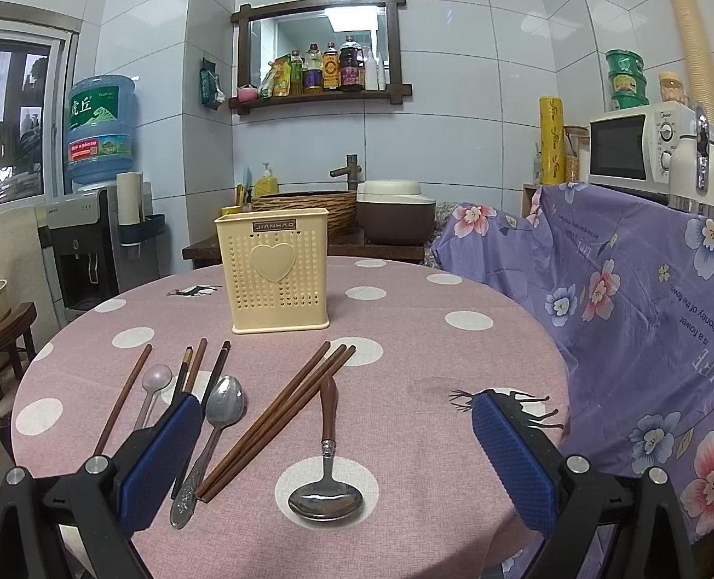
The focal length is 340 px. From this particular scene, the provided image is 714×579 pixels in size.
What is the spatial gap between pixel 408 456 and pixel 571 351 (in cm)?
77.3

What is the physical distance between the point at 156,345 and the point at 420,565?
1.337 feet

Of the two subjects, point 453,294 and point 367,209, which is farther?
point 367,209

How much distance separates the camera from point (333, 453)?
0.778 feet

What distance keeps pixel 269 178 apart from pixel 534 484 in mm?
1431

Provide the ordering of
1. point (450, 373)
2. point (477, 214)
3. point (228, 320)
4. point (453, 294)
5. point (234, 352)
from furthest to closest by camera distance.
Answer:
point (477, 214) → point (453, 294) → point (228, 320) → point (234, 352) → point (450, 373)

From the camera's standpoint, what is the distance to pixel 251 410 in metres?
0.283

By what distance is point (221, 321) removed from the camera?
1.550 ft

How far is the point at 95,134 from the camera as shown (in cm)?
76.0

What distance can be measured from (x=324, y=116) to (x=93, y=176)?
942mm

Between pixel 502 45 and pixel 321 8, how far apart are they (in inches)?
31.97

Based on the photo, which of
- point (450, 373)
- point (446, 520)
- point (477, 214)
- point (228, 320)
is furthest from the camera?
point (477, 214)

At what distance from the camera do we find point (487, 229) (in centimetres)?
90.3

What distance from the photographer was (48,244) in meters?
0.822

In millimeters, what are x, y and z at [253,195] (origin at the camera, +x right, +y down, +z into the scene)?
(-433, -400, 1335)

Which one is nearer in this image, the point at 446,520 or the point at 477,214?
the point at 446,520

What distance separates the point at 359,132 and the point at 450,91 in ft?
1.443

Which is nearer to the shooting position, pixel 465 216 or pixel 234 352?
pixel 234 352

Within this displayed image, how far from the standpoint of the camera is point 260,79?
1.266 m

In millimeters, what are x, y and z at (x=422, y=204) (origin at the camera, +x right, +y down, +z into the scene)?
(184, -237, 910)

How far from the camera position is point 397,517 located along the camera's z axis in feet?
0.589

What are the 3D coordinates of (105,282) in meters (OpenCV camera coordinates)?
(-0.814, -0.027, 0.872)

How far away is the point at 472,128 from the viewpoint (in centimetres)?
125.1
